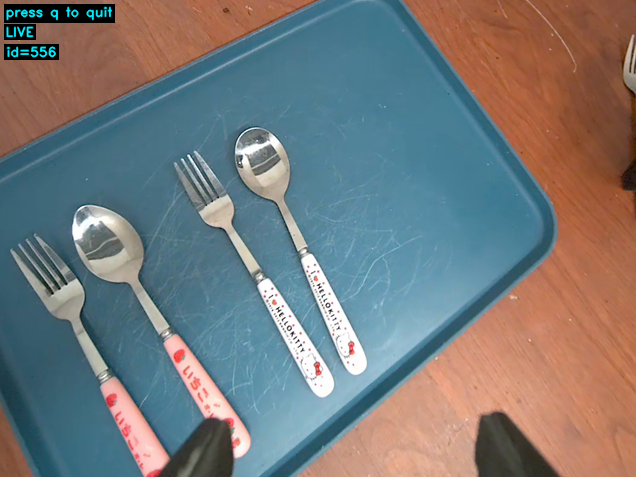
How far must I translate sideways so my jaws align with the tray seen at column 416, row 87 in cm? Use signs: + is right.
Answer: +4.9
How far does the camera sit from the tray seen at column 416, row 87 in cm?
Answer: 35.1
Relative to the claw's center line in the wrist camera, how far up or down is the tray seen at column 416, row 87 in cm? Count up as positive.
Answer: +0.6
